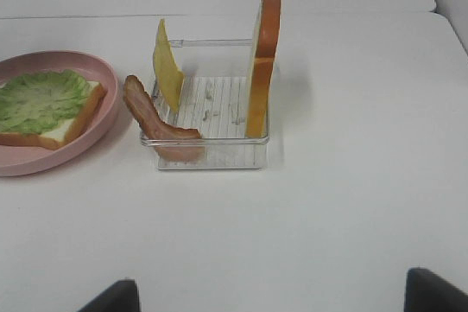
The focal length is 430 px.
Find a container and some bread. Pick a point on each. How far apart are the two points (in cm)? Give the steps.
Container: at (212, 65), depth ≈ 57.8 cm
Bread: at (267, 29), depth ≈ 41.8 cm
Gap across the image ≈ 7.3 cm
Depth gap = 57.8 − 41.8 = 16.0 cm
Total distance = √(gap across the image² + depth gap²) = √(7.3² + 16.0²) = 17.6 cm
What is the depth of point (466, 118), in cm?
52.2
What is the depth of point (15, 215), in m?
0.44
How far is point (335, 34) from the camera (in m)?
0.65
